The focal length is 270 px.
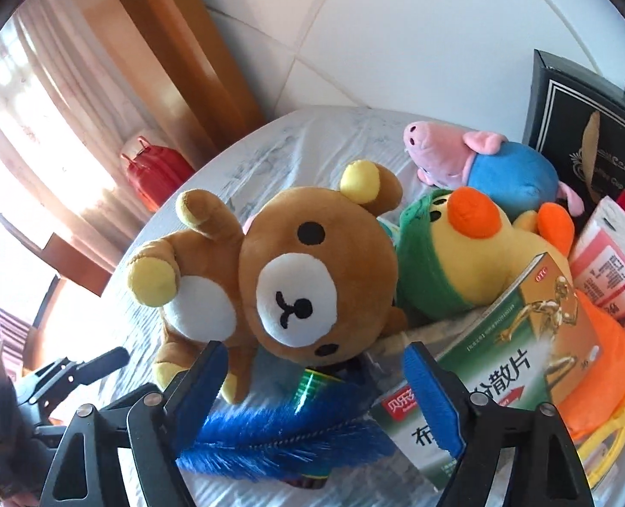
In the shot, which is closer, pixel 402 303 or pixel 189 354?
pixel 189 354

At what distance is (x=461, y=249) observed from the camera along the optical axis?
16.7 cm

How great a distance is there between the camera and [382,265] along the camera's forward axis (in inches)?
5.92

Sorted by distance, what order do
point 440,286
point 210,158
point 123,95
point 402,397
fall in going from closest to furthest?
point 402,397, point 440,286, point 210,158, point 123,95

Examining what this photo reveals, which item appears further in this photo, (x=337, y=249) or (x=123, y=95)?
(x=123, y=95)

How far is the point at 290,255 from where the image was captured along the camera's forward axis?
134 mm

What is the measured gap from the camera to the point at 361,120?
1.458 ft

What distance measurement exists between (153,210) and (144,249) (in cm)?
64.0

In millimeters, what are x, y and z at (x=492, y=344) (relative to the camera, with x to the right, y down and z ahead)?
(97, 47, 112)

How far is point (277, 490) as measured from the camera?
0.178 m

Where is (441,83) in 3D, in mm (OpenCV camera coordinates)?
(203, -277, 325)

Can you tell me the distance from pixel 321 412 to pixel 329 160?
1.160 ft

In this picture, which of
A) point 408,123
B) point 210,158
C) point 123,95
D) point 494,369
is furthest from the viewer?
point 123,95

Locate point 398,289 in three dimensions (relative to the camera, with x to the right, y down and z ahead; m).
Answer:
(0.070, 0.029, 0.208)

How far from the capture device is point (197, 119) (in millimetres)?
559

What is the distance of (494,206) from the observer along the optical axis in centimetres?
16.5

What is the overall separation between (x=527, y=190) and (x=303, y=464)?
0.292m

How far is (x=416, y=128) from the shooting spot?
237mm

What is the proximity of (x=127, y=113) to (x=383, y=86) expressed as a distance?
1.188 m

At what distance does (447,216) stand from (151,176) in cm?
64.7

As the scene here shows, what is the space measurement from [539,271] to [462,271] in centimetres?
5.9

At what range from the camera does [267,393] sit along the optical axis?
9.38 inches
